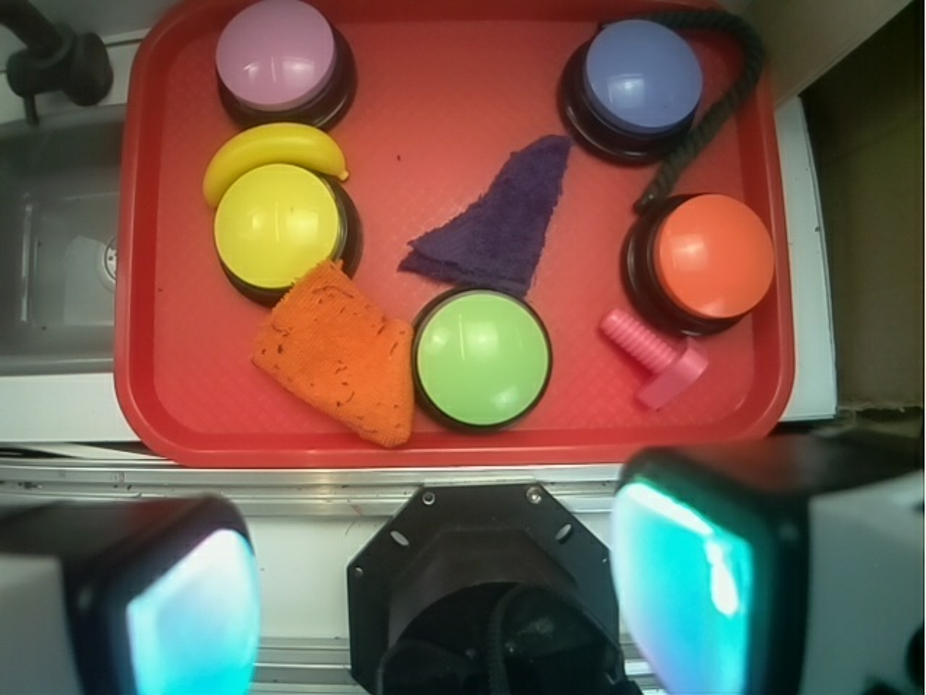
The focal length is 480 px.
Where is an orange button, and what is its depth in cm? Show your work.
Location: (715, 257)
Endpoints: (714, 194), (714, 317)
Size in the image = 317 − 194 = 123 px
True size ≈ 7.0 cm
Depth = focal length × true size / size in the image = 480 × 7.0 / 123 = 27.3 cm
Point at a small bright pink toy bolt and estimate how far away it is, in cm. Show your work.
Location: (676, 368)
Endpoints: (615, 310), (682, 390)
Size in the image = √((682 − 615)² + (390 − 310)²) = 104 px
True size ≈ 5.8 cm
Depth = focal length × true size / size in the image = 480 × 5.8 / 104 = 26.8 cm
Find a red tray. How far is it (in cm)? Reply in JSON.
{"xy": [457, 73], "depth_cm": 29.7}
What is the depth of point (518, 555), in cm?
23.1
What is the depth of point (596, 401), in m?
0.291
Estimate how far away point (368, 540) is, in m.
0.274
